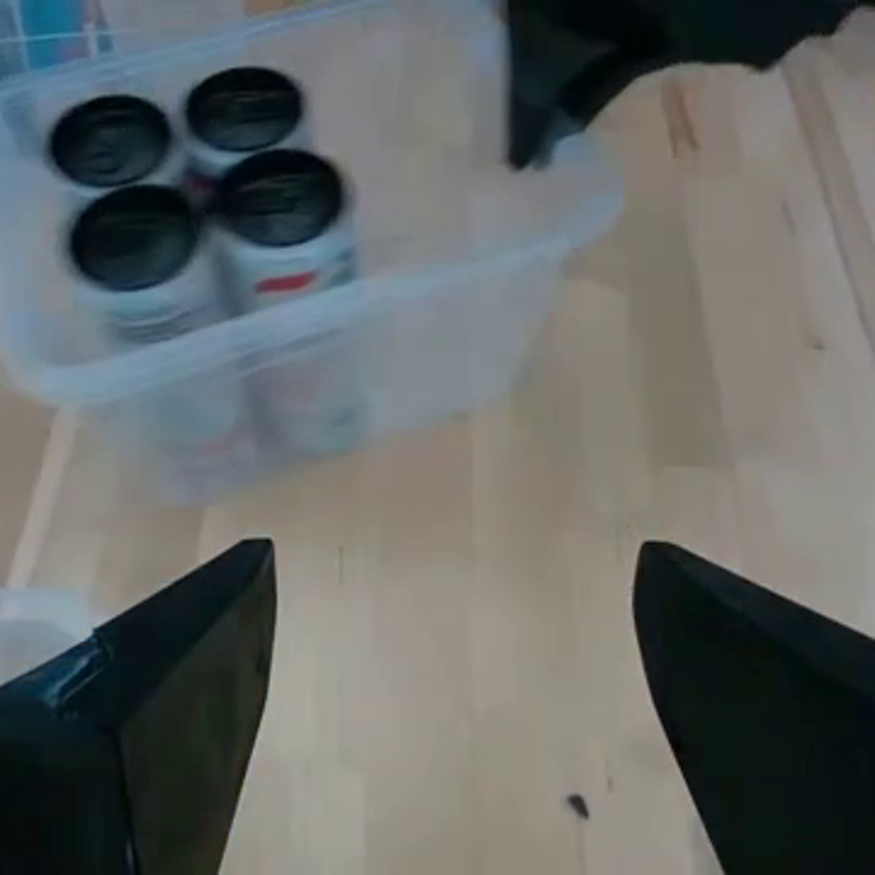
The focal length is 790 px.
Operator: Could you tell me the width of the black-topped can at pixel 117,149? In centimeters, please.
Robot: 5.0 centimeters
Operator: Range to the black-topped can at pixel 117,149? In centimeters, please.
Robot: 31.6 centimeters
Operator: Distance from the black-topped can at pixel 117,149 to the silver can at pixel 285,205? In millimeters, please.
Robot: 74 millimeters
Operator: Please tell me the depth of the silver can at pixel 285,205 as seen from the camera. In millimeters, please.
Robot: 307 millimeters
